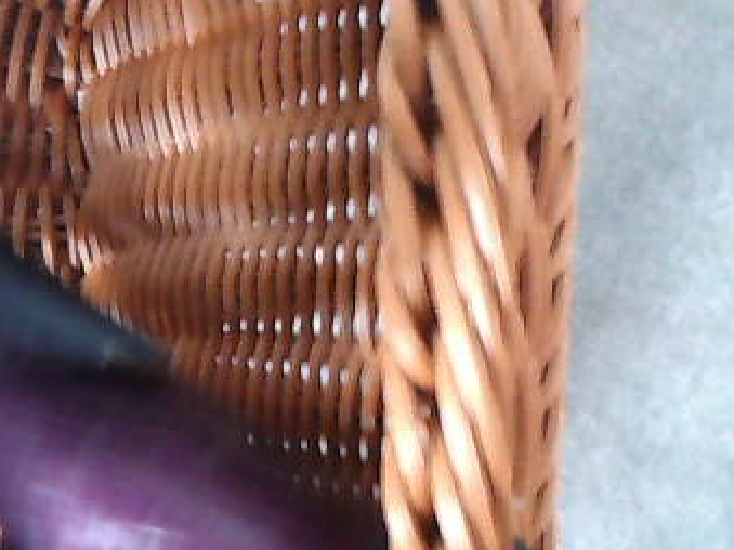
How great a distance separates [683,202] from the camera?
258 mm

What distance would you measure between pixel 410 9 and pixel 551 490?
69mm

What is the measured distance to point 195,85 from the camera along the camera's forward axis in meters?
0.223

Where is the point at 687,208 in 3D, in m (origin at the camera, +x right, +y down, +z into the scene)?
(0.086, -0.018, 0.257)

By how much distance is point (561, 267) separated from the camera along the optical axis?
0.128 metres

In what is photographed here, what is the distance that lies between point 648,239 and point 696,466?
0.063 m

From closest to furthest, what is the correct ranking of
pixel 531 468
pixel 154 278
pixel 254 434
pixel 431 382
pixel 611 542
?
pixel 431 382 → pixel 531 468 → pixel 254 434 → pixel 154 278 → pixel 611 542

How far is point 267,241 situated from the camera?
200mm

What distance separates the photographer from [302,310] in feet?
0.623

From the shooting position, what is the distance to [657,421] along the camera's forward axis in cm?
25.1

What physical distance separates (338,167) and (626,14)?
5.11 inches

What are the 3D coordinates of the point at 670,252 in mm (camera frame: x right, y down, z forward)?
(81, -6, 258)

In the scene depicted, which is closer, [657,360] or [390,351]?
[390,351]

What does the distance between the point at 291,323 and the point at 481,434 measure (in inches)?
3.97

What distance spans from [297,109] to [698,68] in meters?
0.122

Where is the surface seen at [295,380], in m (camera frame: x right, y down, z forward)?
(-0.014, 0.020, 0.187)

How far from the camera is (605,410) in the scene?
26.0cm

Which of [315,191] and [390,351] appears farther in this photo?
[315,191]

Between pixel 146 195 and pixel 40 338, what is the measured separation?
80 millimetres

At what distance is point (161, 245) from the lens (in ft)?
0.738

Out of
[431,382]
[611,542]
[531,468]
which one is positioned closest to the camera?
[431,382]

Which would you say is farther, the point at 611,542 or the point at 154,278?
the point at 611,542

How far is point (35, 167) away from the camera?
0.241 meters
